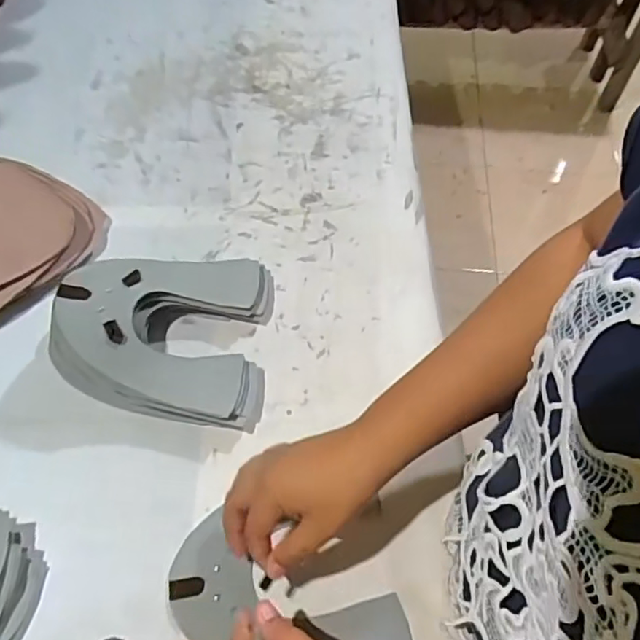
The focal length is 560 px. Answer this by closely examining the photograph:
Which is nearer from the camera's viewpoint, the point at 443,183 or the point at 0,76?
the point at 0,76

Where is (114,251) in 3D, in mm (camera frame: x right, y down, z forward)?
(-213, -70, 583)

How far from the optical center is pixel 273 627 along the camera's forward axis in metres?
0.344

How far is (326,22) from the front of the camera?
0.790 metres

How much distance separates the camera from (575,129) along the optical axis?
6.127 ft

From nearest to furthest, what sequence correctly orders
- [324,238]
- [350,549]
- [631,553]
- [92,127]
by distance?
1. [631,553]
2. [350,549]
3. [324,238]
4. [92,127]

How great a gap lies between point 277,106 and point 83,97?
24.2cm

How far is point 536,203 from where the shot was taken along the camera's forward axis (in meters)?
1.670

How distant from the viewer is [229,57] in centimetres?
75.9

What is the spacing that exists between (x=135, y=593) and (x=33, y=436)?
15.8 centimetres

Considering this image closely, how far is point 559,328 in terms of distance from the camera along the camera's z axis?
0.223m

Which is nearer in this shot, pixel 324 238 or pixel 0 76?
pixel 324 238

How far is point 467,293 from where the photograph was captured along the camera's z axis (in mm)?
1584

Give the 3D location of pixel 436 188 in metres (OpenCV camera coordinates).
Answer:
(0.338, -0.382, 1.639)

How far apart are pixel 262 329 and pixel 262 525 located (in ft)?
0.666

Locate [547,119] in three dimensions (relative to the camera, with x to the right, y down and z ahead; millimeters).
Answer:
(755, -665, 1877)

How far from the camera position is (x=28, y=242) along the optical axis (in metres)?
0.531

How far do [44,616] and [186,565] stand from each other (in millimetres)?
104

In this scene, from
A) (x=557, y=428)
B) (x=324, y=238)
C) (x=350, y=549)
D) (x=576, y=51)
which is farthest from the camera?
(x=576, y=51)

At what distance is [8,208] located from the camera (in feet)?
1.742

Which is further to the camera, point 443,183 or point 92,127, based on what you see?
point 443,183

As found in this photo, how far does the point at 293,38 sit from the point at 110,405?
1.894ft

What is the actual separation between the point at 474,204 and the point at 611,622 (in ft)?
5.116
